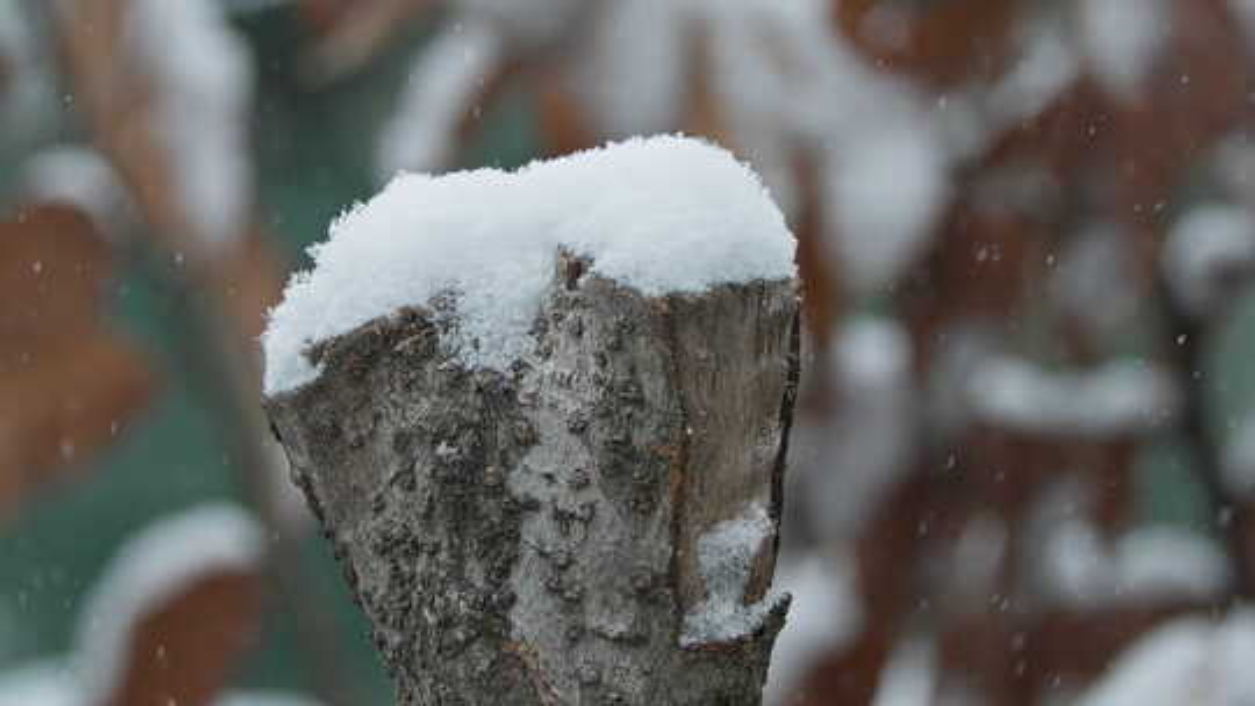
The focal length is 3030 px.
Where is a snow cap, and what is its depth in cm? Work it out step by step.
Pixel: (524, 238)
Opposite edges: (273, 312), (765, 196)
Span in pixels = sqrt((765 - 273)**2 + (312 - 196)**2) = 505 px
Real span ~ 7.5 cm
Distance from the camera = focal length * real span / span in pixels = 3030 * 7.5 / 505 = 45.0 cm
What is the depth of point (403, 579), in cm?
45.5
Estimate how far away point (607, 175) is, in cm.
44.9
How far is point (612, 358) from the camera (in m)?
0.423
